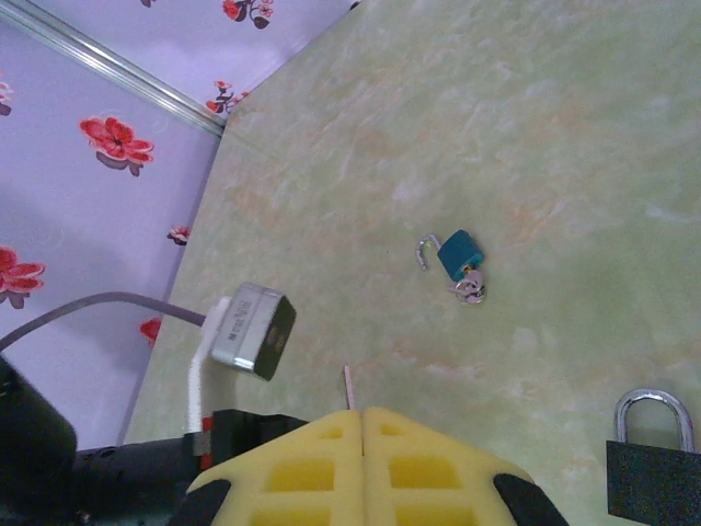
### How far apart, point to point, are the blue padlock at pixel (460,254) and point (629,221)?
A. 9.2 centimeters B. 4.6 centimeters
A.

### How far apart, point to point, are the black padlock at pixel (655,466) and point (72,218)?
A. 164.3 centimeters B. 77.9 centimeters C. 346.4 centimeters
B.

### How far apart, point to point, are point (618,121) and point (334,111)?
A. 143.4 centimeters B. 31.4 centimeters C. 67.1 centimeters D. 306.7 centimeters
B.

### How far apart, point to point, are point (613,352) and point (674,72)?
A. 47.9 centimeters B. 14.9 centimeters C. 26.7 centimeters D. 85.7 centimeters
B.

